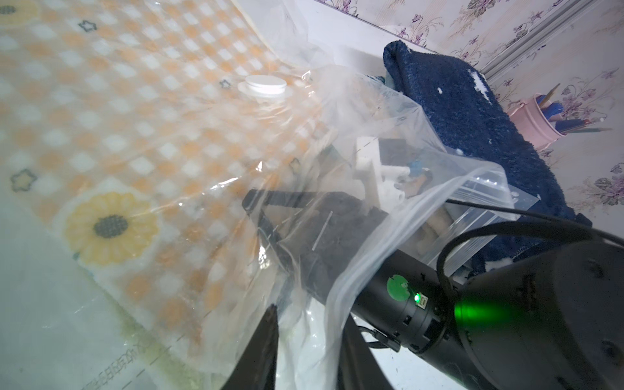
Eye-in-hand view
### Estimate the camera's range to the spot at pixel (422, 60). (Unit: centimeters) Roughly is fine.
Close to 34 centimeters.

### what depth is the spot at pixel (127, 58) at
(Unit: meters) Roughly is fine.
It's about 0.20 meters away.

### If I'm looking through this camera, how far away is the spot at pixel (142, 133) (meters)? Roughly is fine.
That's 0.18 meters.

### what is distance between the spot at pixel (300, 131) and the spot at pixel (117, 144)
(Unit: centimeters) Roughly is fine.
approx 17 centimeters

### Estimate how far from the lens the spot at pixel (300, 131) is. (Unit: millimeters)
Approximately 263 millimeters.

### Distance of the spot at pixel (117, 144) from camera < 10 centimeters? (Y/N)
N

